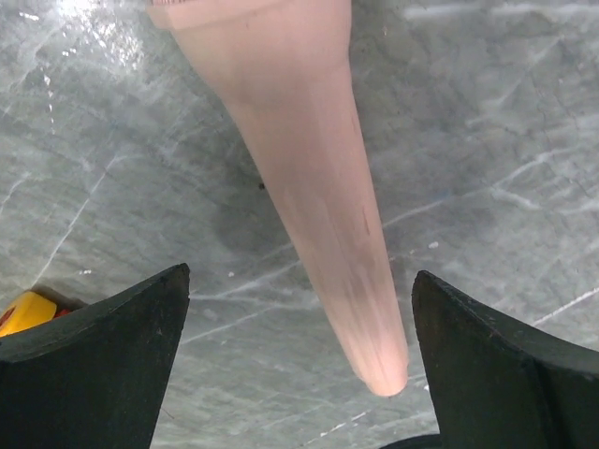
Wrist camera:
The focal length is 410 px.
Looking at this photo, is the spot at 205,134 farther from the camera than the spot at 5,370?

Yes.

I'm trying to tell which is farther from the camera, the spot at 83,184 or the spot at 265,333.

The spot at 265,333.

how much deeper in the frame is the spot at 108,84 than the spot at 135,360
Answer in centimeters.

2.6 cm.

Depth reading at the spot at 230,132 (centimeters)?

14.6 cm.

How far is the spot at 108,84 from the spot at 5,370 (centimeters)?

9.9 cm.

